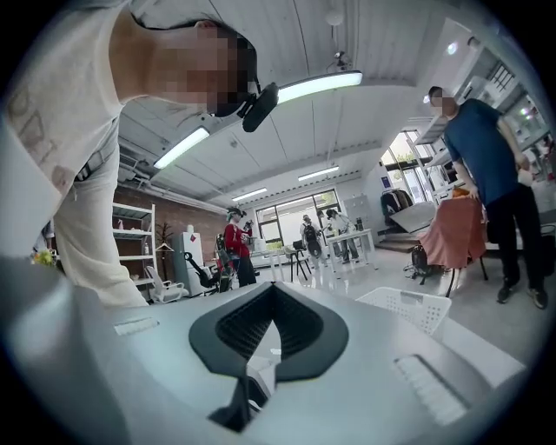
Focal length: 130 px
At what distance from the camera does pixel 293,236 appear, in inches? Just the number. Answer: 191.6
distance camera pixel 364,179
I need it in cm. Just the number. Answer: 435.0
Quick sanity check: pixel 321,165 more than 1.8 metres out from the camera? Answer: Yes
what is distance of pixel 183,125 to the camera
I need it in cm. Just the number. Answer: 154.2
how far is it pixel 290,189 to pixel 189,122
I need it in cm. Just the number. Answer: 387.0
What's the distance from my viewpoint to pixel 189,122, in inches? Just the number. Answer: 60.0
